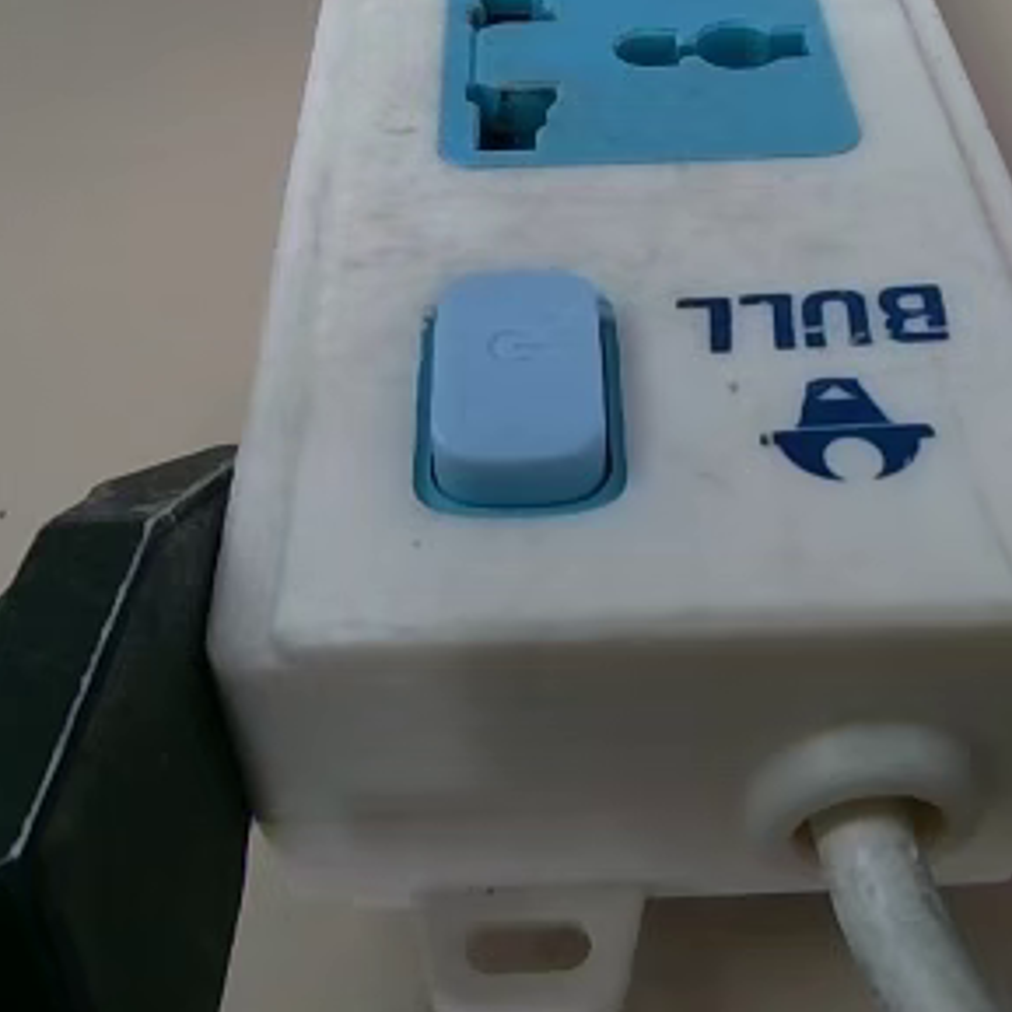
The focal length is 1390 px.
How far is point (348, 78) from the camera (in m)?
0.116
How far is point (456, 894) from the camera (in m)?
0.090
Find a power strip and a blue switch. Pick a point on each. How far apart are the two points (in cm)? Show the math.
Power strip: pixel (691, 509), depth ≈ 8.0 cm
Blue switch: pixel (520, 411), depth ≈ 8.2 cm
Difference in the image plane ≈ 1.1 cm
Depth difference = 8.2 − 8.0 = 0.2 cm
Distance = √(difference in the image plane² + depth difference²) = √(1.1² + 0.2²) = 1.1 cm
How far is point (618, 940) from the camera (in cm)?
9.3
